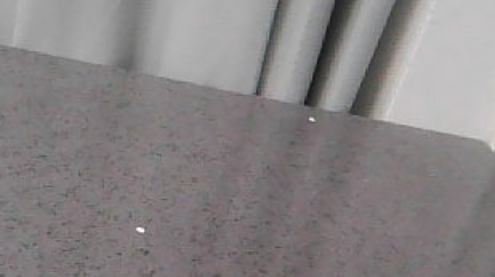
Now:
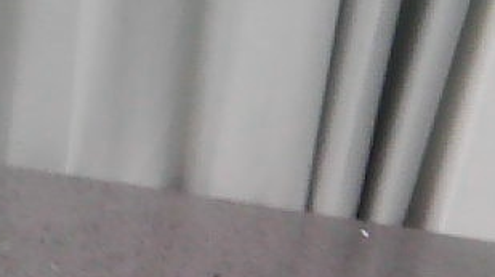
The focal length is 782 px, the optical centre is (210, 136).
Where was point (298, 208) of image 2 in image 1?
[248, 92]
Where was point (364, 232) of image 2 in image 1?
[311, 118]
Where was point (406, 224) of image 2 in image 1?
[352, 111]
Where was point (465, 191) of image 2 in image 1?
[412, 81]
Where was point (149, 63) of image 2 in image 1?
out of view
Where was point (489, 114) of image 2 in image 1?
[443, 5]
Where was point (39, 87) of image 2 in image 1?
out of view
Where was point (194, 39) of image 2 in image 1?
out of view
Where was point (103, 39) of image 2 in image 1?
out of view
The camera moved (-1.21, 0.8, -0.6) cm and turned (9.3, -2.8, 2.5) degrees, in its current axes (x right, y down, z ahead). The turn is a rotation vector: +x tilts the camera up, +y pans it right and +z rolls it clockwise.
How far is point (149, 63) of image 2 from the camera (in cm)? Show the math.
Match in image 1: out of view, so can't triangulate
Depth by eye ≈ 71.2 cm
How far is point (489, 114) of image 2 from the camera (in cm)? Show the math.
Match in image 1: (443, 5)
Lens distortion: small
Without the rotation = (443, 5) rotated by (-9.3, 2.8, -2.5) degrees = (478, 121)
Disparity in x = 478 − 489 = -11 px
Pixels from centre = 478 − 210 = 268 px
Depth = (focal length × move right − pixels from centre × move ahead) / disparity = (782 × (-1.21) − 268 × (-0.6)) / (-11) = (-946.22 − (-160.8)) / (-11) = -785.42 / (-11) = 71.4 cm
